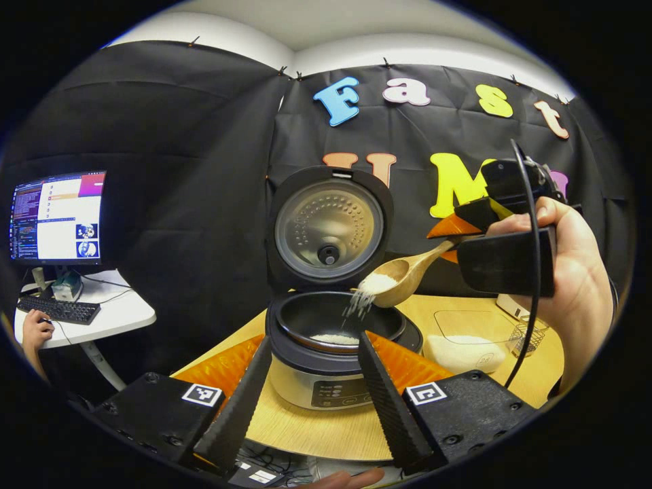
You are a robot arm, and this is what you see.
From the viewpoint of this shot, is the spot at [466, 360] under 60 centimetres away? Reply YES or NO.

YES

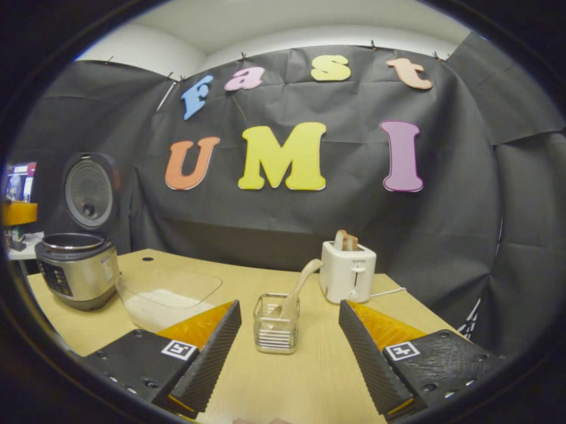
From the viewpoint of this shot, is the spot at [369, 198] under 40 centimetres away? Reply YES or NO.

NO

